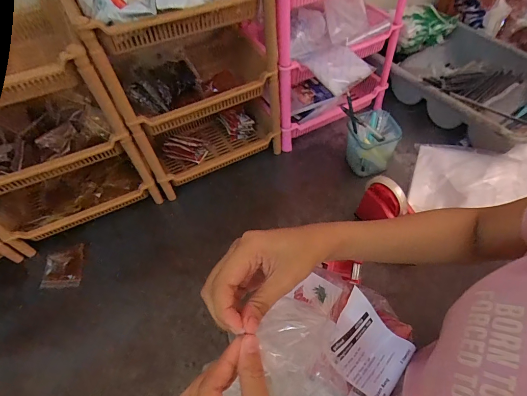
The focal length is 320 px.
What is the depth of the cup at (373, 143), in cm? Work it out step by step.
Opposite edges: (371, 109), (371, 177)
Physical size: about 14.6 cm
Size in the image = 177 - 109 = 68 px
Depth = focal length * physical size / size in the image = 320 * 14.6 / 68 = 68.7 cm
